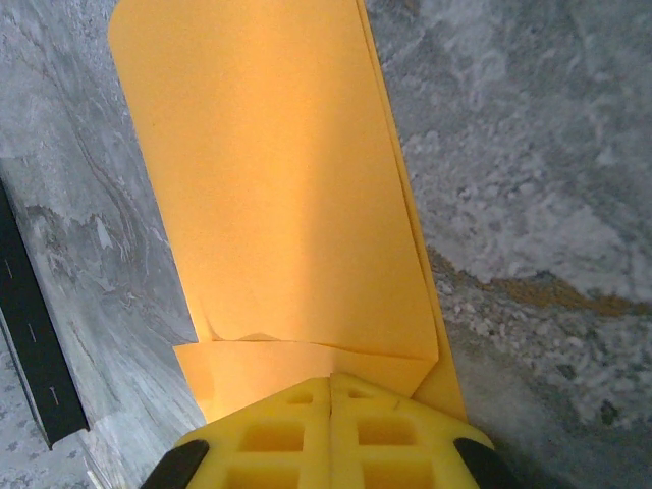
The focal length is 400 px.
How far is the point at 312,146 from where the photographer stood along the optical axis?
79 mm

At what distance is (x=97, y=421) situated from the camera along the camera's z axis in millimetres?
422

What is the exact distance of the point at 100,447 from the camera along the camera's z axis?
18.38 inches

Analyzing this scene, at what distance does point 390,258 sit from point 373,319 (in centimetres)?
1.5

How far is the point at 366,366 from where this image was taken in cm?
8.5

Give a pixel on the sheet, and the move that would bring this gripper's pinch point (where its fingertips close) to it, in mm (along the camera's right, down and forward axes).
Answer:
(285, 184), offset (-10, -49, -5)

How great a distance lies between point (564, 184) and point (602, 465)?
0.039m

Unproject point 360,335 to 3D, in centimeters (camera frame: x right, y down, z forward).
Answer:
(0.7, 1.9, 8.4)

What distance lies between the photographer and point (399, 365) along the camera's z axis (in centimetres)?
7.7

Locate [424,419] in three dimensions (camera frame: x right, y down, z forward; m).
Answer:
(0.017, 0.031, 0.070)

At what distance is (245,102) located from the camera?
91 millimetres

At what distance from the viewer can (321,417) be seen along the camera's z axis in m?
0.071

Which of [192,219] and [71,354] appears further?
[71,354]

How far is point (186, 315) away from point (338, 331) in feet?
0.281

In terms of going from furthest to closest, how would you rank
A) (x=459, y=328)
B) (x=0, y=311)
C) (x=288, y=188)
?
(x=0, y=311)
(x=288, y=188)
(x=459, y=328)

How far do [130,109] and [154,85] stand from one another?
24 millimetres

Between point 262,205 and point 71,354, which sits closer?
point 262,205

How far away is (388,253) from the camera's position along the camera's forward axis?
0.072 m
